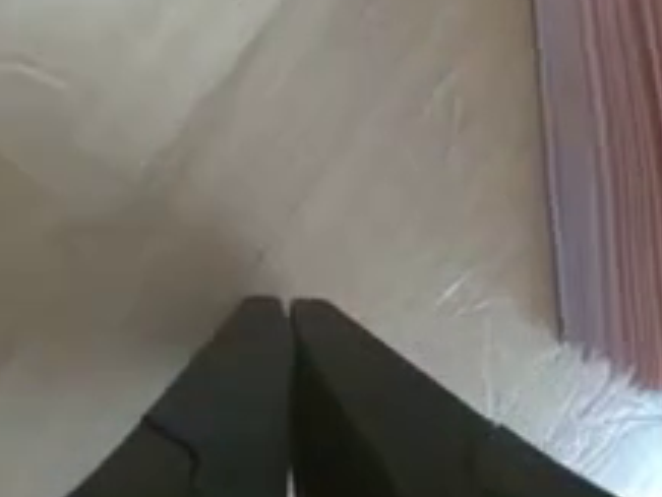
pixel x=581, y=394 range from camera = 14 cm
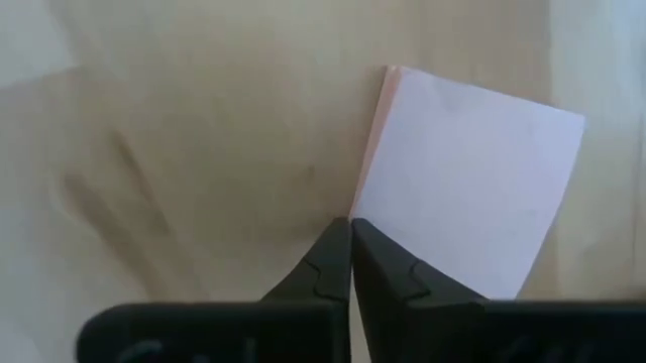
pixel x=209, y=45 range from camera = 8 cm
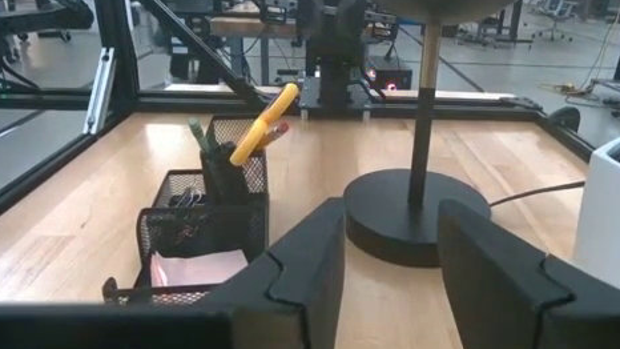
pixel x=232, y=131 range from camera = 71 cm
